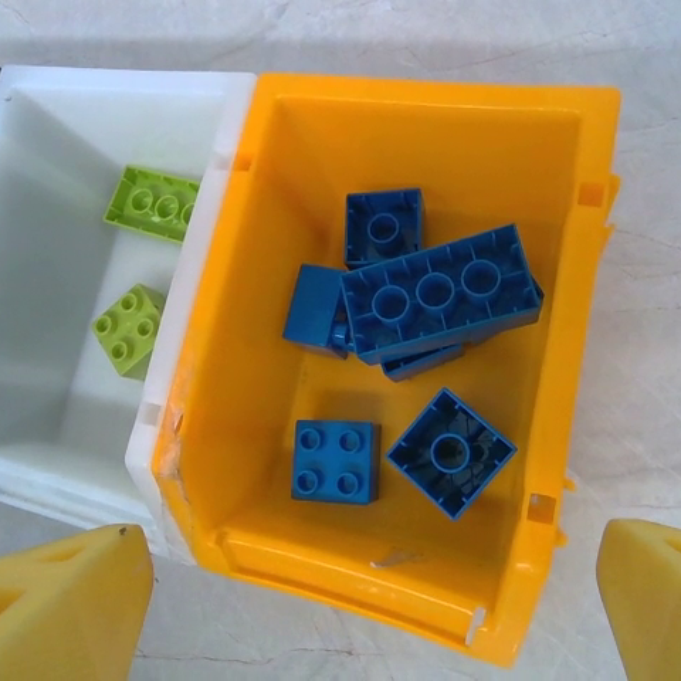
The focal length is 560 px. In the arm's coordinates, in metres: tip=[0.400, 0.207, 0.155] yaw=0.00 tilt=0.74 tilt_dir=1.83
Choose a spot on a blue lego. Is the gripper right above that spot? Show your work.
Blue lego: pixel (450, 453)
Going straight down, the gripper lands at: (440, 519)
Error right in the image ≈ 0.004 m
Error up in the image ≈ 0.021 m
Image right, in the arm's axes = (cos(yaw), sin(yaw)) = (cos(0.00), sin(0.00)) = (1.000, 0.000)
Image up, in the arm's axes = (-sin(yaw), cos(yaw)) = (0.000, 1.000)
Move = error right · image right + error up · image up = 0.004 · (1.000, 0.000) + 0.021 · (0.000, 1.000) = (0.004, 0.021) m
New position = tip + move = (0.400, 0.207) + (0.004, 0.021) = (0.404, 0.228) m
Length of the move = √(0.004² + 0.021²) = 0.021 m
Lined up (within 0.02 m)? 0.021 ≥ 0.02, so no
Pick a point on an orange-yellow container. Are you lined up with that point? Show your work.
Orange-yellow container: pixel (494, 155)
Going straight down, the gripper lands at: (440, 519)
Error right in the image ≈ 0.027 m
Error up in the image ≈ 0.123 m
Image right, in the arm's axes = (cos(yaw), sin(yaw)) = (cos(0.00), sin(0.00)) = (1.000, 0.000)
Image up, in the arm's axes = (-sin(yaw), cos(yaw)) = (0.000, 1.000)
Move = error right · image right + error up · image up = 0.027 · (1.000, 0.000) + 0.123 · (0.000, 1.000) = (0.027, 0.123) m
New position = tip + move = (0.400, 0.207) + (0.027, 0.123) = (0.427, 0.330) m
Length of the move = √(0.027² + 0.123²) = 0.126 m
Lined up (within 0.02 m)? 0.126 ≥ 0.02, so no
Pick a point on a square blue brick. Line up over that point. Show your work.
Square blue brick: pixel (385, 220)
Going straight down, the gripper lands at: (440, 519)
Error right in the image ≈ -0.019 m
Error up in the image ≈ 0.117 m
Image right, in the arm's axes = (cos(yaw), sin(yaw)) = (cos(0.00), sin(0.00)) = (1.000, 0.000)
Image up, in the arm's axes = (-sin(yaw), cos(yaw)) = (0.000, 1.000)
Move = error right · image right + error up · image up = -0.019 · (1.000, 0.000) + 0.117 · (0.000, 1.000) = (-0.019, 0.117) m
New position = tip + move = (0.400, 0.207) + (-0.019, 0.117) = (0.381, 0.324) m
Length of the move = √((-0.019)² + 0.117²) = 0.119 m
Lined up before the move (within 0.02 m)? 0.119 ≥ 0.02, so no
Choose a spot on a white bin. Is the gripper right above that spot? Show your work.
White bin: pixel (27, 412)
Going straight down, the gripper lands at: (440, 519)
Error right in the image ≈ -0.194 m
Error up in the image ≈ 0.046 m
Image right, in the arm's axes = (cos(yaw), sin(yaw)) = (cos(0.00), sin(0.00)) = (1.000, 0.000)
Image up, in the arm's axes = (-sin(yaw), cos(yaw)) = (0.000, 1.000)
Move = error right · image right + error up · image up = -0.194 · (1.000, 0.000) + 0.046 · (0.000, 1.000) = (-0.194, 0.046) m
New position = tip + move = (0.400, 0.207) + (-0.194, 0.046) = (0.206, 0.253) m
Length of the move = √((-0.194)² + 0.046²) = 0.199 m
Lined up (within 0.02 m)? 0.199 ≥ 0.02, so no
